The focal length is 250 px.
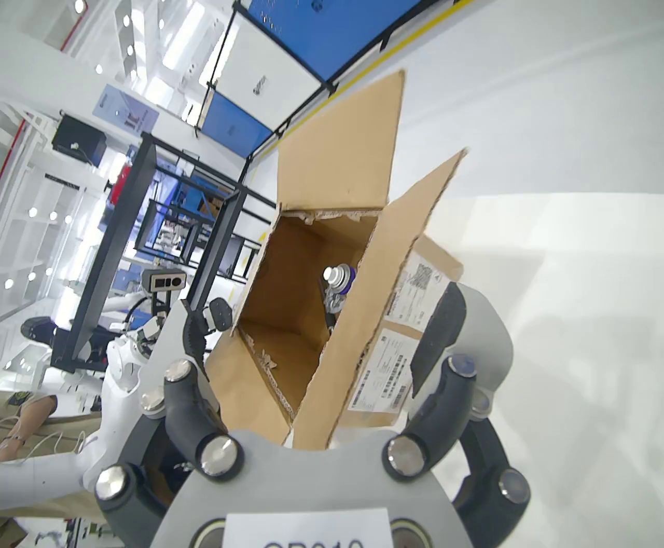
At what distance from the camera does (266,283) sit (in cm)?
50.8

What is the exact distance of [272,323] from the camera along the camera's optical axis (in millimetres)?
529

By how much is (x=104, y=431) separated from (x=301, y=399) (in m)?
0.509

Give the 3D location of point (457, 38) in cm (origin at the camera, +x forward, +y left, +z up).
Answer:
(139.9, -83.1, 144.1)

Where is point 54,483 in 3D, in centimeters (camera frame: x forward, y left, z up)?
(45.8, 54.0, -42.1)

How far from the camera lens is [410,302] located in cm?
25.3

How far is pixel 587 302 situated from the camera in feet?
0.712

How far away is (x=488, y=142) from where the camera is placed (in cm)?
104.1

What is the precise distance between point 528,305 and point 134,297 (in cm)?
178.0

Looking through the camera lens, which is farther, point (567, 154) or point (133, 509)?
point (567, 154)

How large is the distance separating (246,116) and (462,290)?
13.861 feet

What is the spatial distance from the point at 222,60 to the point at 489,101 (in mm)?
3005

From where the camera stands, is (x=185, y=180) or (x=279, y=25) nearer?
(x=185, y=180)

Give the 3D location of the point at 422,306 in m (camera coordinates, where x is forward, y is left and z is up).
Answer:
(0.266, -0.106, -0.035)

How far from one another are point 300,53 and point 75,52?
3795 mm

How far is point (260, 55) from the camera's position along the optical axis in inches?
96.54

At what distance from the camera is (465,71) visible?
127.1 cm

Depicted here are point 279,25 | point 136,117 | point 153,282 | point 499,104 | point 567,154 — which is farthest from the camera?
point 136,117

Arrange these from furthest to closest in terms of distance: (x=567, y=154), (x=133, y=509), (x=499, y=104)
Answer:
(x=499, y=104), (x=567, y=154), (x=133, y=509)

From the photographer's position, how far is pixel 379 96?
0.804 feet

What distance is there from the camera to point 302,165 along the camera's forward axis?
1.303 ft

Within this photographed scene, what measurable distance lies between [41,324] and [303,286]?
60.05 inches

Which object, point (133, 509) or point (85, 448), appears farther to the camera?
point (85, 448)
